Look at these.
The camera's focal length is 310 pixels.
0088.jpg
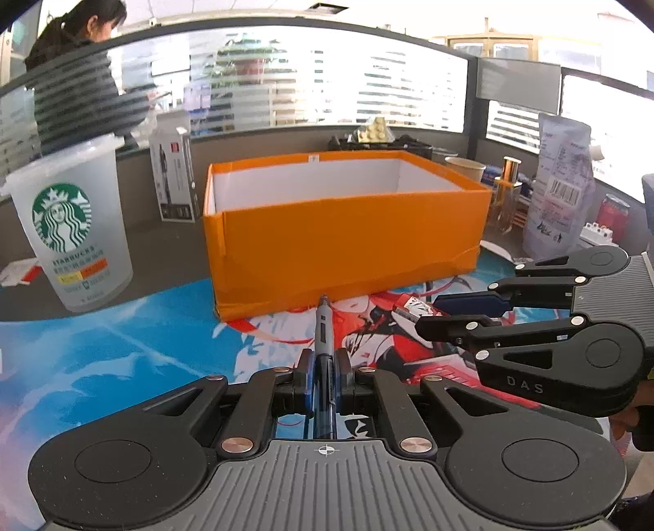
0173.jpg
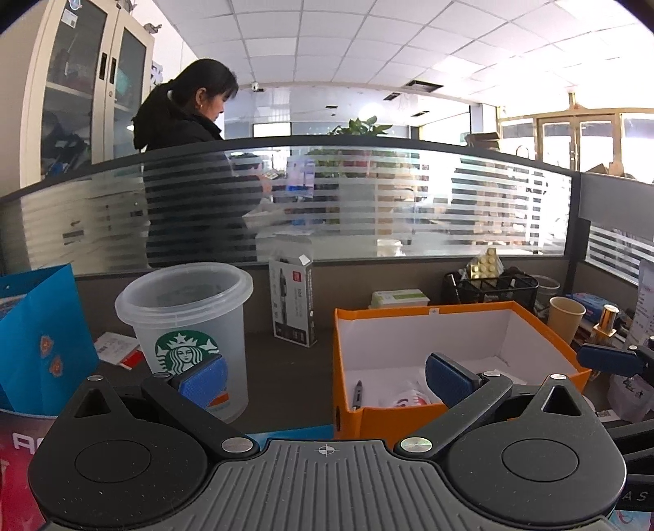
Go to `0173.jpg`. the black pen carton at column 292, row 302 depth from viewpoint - 49.4 cm
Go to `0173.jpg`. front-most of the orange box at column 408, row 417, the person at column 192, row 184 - the orange box
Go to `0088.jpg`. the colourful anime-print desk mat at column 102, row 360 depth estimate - 21.2 cm
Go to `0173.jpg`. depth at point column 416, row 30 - 221.9 cm
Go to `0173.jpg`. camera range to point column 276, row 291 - 50.6 cm
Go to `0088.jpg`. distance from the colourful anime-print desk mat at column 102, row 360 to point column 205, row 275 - 15.4 cm
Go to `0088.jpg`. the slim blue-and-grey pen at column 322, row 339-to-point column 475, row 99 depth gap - 47.4 cm
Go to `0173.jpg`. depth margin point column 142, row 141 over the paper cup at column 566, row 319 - 30.2 cm
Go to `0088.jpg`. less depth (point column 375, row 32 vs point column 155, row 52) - point column 155, row 52
